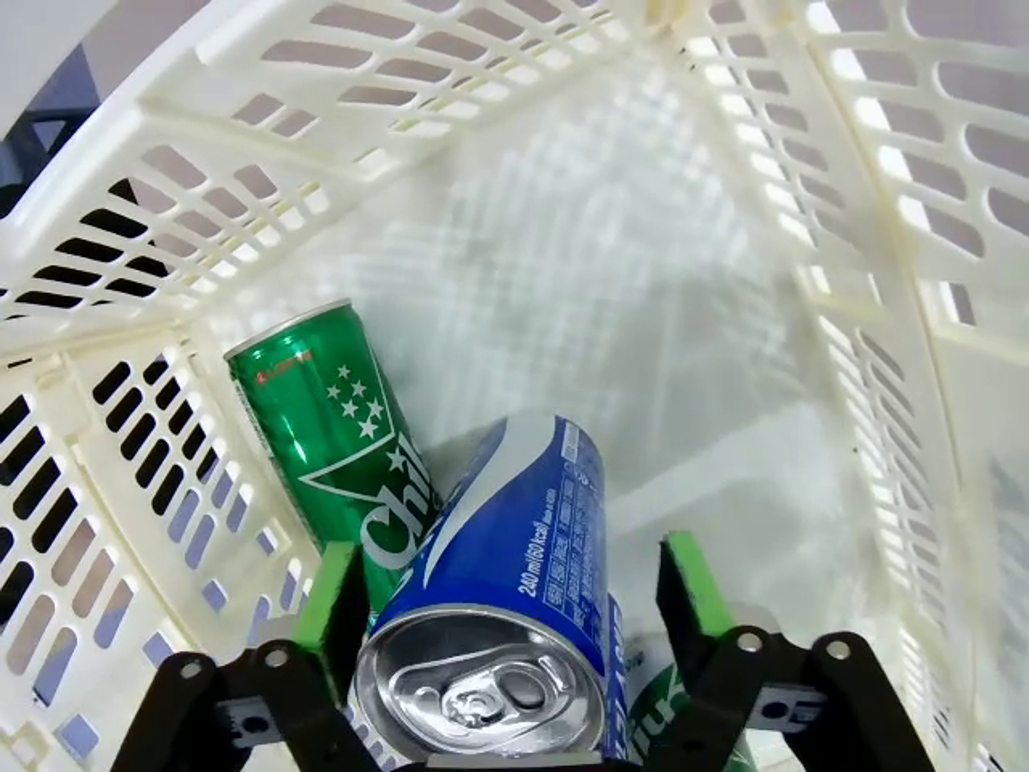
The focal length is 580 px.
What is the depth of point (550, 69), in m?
0.18
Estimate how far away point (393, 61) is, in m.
0.12
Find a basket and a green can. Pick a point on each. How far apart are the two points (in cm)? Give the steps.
Basket: pixel (716, 232), depth ≈ 20.0 cm
Green can: pixel (319, 401), depth ≈ 18.3 cm
Difference in the image plane ≈ 15.1 cm
Depth difference = 20.0 − 18.3 = 1.7 cm
Straight-line distance = √(difference in the image plane² + depth difference²) = √(15.1² + 1.7²) = 15.2 cm
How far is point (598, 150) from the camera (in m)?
0.20
